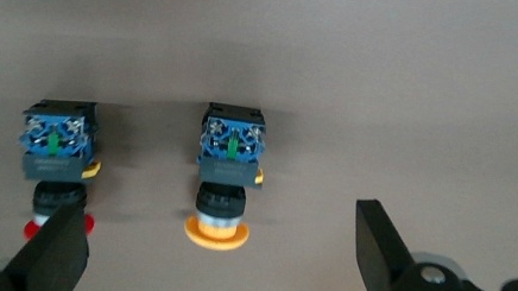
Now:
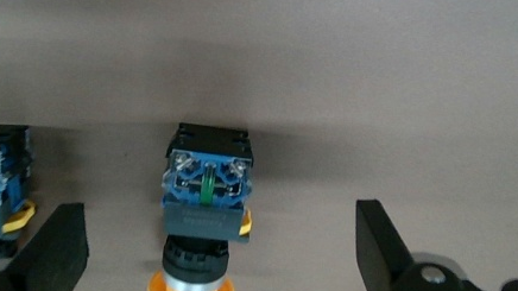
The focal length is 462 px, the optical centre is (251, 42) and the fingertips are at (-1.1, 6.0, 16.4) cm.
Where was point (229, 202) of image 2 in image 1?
[248, 157]
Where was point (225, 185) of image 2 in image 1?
[245, 145]
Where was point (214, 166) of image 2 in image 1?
[238, 130]
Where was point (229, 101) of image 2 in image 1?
[248, 86]
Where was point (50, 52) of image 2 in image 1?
[114, 47]
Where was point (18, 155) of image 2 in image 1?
[91, 123]
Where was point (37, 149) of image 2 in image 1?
[102, 120]
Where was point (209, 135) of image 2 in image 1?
[233, 110]
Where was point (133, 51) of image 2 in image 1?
[173, 48]
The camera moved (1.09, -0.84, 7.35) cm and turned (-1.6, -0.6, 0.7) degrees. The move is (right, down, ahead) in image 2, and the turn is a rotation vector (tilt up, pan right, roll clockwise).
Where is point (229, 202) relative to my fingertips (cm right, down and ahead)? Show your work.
Match in image 1: (248, 157)
Lens distortion: small
Corrected for the turn = (248, 157) rotated by (1.6, 0.6, -0.7) degrees = (254, 143)
Shift in y = 143 - 202 = -59 px
Pixels from centre = 143 - 42 = 101 px
Depth = (focal length · move down - pixels from centre · move ahead) / shift = (462 · (-0.84) - 101 · 7.35) / (-59) = (-388.08 - 742.35) / (-59) = -1130.43 / (-59) = 19.2 cm
Right of the camera = (x - centre x) · depth / focal length = (229 - 251) · 19.2 / 462 = -0.9 cm
Down from the camera = (y - centre y) · depth / focal length = (202 - 42) · 19.2 / 462 = 6.6 cm
Offset = (right, down, depth) - fingertips = (-0.9, 6.6, 19.2) - (-1.1, 6.0, 16.4) = (0.2, 0.6, 2.8) cm
Is that point where the fingertips would close? no
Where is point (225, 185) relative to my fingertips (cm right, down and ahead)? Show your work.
Match in image 1: (245, 145)
Lens distortion: small
Corrected for the turn = (245, 145) rotated by (1.6, 0.6, -0.7) degrees = (251, 132)
Shift in y = 132 - 185 = -53 px
Pixels from centre = 132 - 42 = 90 px
Depth = (focal length · move down - pixels from centre · move ahead) / shift = (462 · (-0.84) - 90 · 7.35) / (-53) = (-388.08 - 661.5) / (-53) = -1049.58 / (-53) = 19.8 cm
Right of the camera = (x - centre x) · depth / focal length = (225 - 251) · 19.8 / 462 = -1.1 cm
Down from the camera = (y - centre y) · depth / focal length = (185 - 42) · 19.8 / 462 = 6.1 cm
Offset = (right, down, depth) - fingertips = (-1.1, 6.1, 19.8) - (-1.1, 6.0, 16.4) = (0.0, 0.1, 3.4) cm
Is that point where the fingertips would close? no
